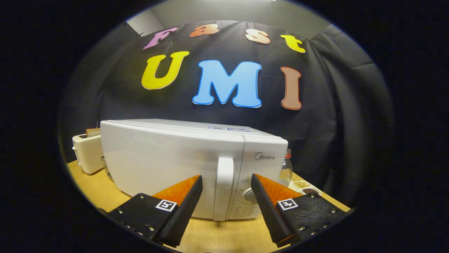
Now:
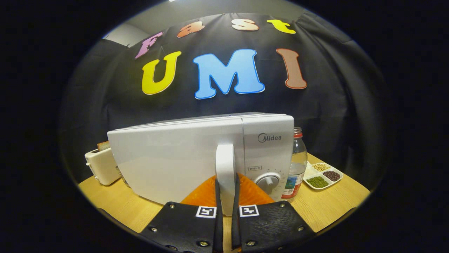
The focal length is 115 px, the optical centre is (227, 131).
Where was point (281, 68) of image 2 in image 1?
[281, 86]
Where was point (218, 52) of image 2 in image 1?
[225, 60]
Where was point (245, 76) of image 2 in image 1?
[245, 89]
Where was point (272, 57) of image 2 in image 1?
[275, 74]
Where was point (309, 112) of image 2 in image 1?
[297, 133]
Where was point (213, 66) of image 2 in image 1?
[216, 74]
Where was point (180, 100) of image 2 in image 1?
[177, 101]
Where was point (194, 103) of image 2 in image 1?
[190, 106]
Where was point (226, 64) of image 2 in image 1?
[229, 74]
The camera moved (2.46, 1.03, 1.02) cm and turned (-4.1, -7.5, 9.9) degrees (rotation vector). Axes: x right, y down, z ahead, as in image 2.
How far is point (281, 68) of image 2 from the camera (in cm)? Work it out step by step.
Match in image 1: (281, 86)
Lens distortion: too large to triangulate
Depth by eye ≈ 45.1 cm
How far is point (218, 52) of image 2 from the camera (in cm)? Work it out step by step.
Match in image 1: (225, 60)
Lens distortion: too large to triangulate
Depth by eye ≈ 46.2 cm
